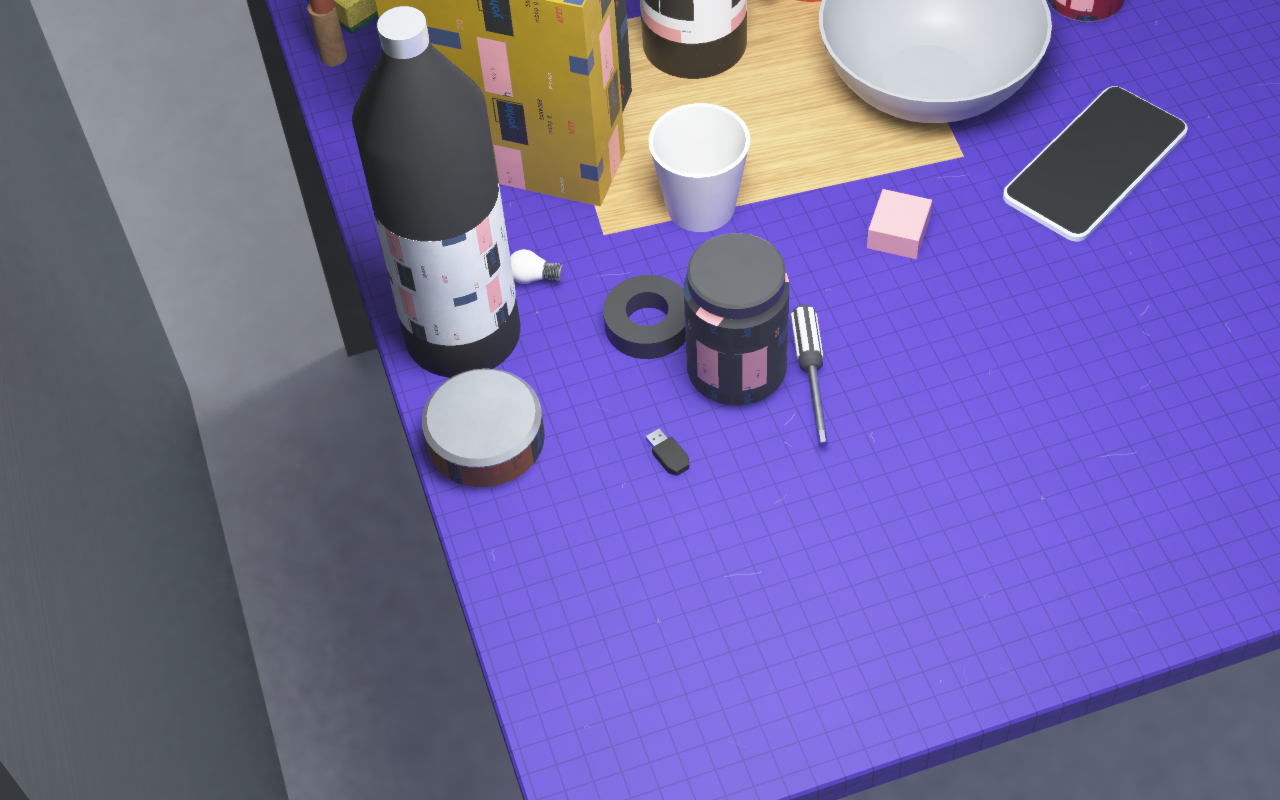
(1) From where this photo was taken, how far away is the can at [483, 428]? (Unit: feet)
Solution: 4.3 feet
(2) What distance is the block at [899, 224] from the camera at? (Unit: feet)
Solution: 4.7 feet
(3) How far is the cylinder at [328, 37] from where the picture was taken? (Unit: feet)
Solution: 5.1 feet
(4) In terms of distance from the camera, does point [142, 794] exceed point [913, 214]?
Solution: No
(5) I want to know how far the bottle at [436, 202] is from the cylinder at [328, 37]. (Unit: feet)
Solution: 1.3 feet
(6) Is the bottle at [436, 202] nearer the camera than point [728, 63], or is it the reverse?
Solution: The bottle at [436, 202]
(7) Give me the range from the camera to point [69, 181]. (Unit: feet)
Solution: 6.0 feet
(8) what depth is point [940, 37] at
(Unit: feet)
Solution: 5.1 feet
